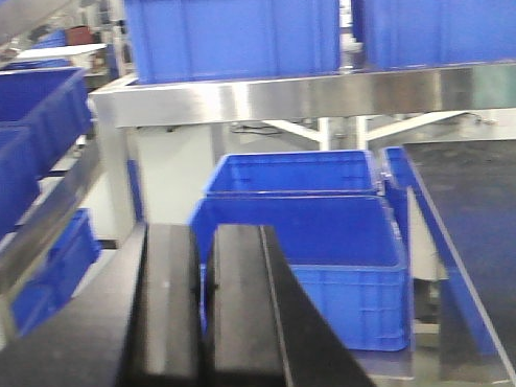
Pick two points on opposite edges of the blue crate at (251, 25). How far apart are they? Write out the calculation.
Physical span ≈ 31.1 cm
Endpoints: (132, 39), (339, 15)
Span in the image = √((339 - 132)² + (39 - 15)²) = 208 px
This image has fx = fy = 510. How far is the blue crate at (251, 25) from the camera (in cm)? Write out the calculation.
Depth = focal length · physical span / span in the image = 510 · 31.1 / 208 = 76.3 cm
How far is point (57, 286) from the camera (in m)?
1.435
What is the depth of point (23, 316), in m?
1.269
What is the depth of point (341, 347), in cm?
7.6
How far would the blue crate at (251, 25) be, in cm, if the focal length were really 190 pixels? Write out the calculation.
Depth = focal length · physical span / span in the image = 190 · 31.1 / 208 = 28.4 cm
